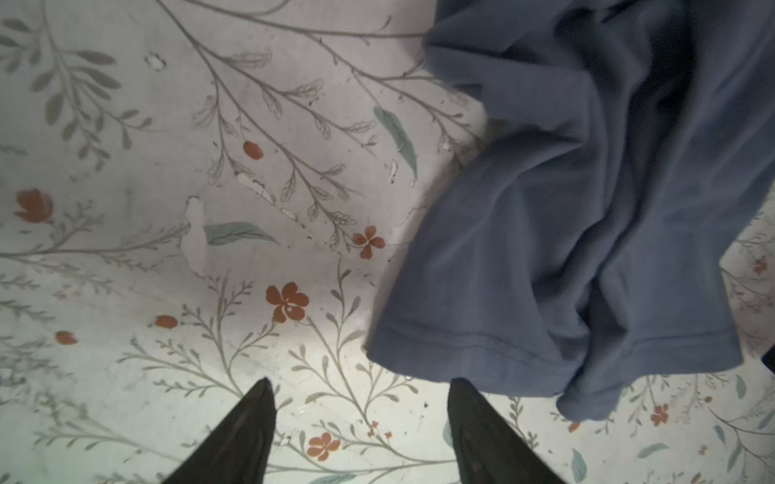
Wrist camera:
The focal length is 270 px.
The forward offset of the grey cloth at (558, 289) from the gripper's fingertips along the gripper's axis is 4.3 cm.
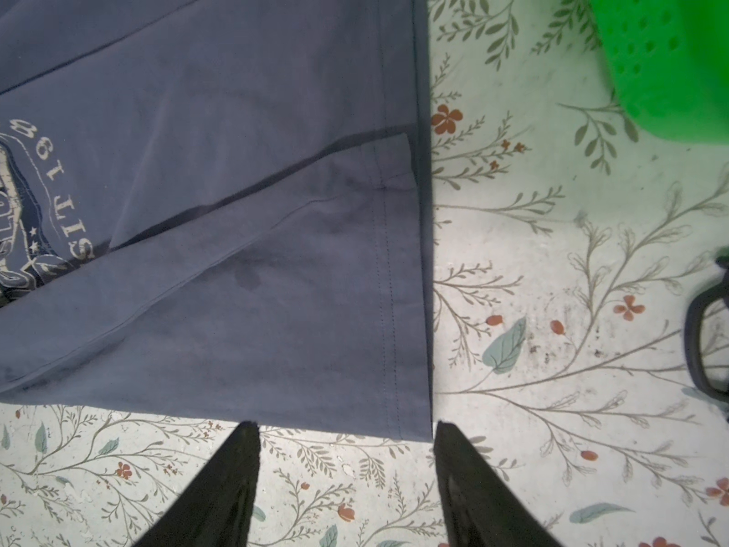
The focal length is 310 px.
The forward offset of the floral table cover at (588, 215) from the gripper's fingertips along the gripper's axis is 8.2 cm.
